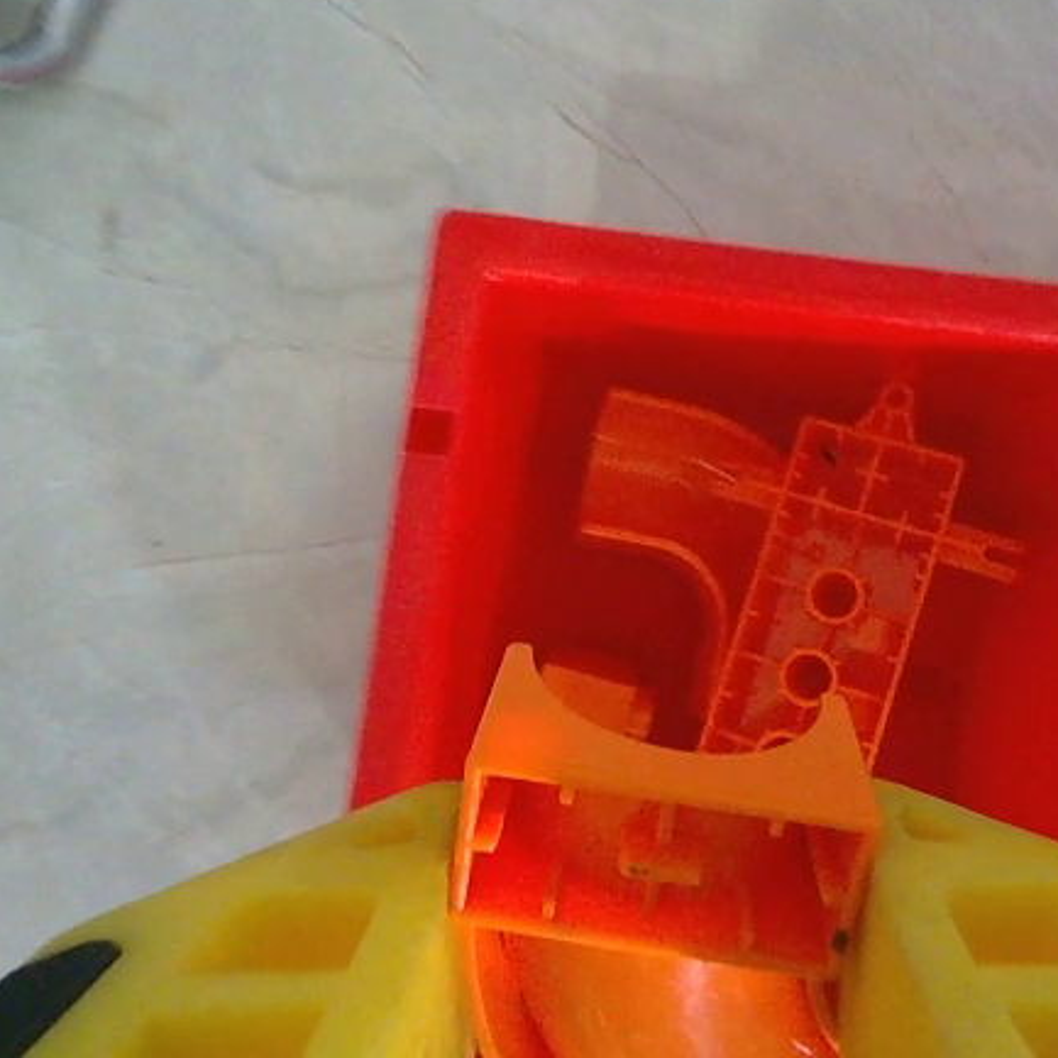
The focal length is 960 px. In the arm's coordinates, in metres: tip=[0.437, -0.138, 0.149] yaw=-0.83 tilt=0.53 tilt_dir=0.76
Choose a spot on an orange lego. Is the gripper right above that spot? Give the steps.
Orange lego: pixel (602, 836)
Spot straight below the gripper: (653, 837)
Offset right in the picture ≈ -0.004 m
Offset up in the picture ≈ 0.005 m
Picture right, in the arm's axes = (cos(yaw), sin(yaw)) = (cos(-0.83), sin(-0.83)) = (0.675, -0.738)
Picture up, in the arm's axes = (-sin(yaw), cos(yaw)) = (0.738, 0.675)
Move = offset right * picture right + offset up * picture up = -0.004 * (0.675, -0.738) + 0.005 * (0.738, 0.675) = (0.001, 0.006) m
New position = tip + move = (0.437, -0.138) + (0.001, 0.006) = (0.438, -0.132) m
Length of the move = sqrt(0.001^2 + 0.006^2) = 0.006 m
Lined up (within 0.02 m)? 0.006 < 0.02, so yes
